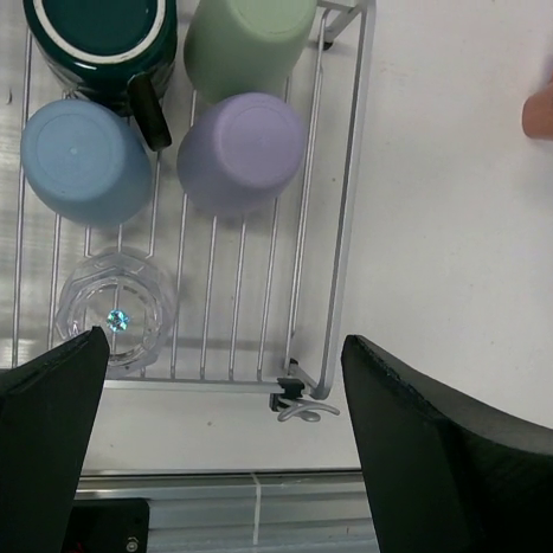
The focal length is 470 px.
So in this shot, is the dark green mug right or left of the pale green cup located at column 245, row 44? left
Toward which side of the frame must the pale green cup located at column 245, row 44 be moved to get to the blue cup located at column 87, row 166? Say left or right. left
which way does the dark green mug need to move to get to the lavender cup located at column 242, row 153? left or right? right
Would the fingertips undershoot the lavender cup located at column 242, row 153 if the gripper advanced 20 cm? no
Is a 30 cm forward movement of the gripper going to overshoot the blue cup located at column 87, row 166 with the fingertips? yes
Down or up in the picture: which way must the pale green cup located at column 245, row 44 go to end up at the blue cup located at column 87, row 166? down
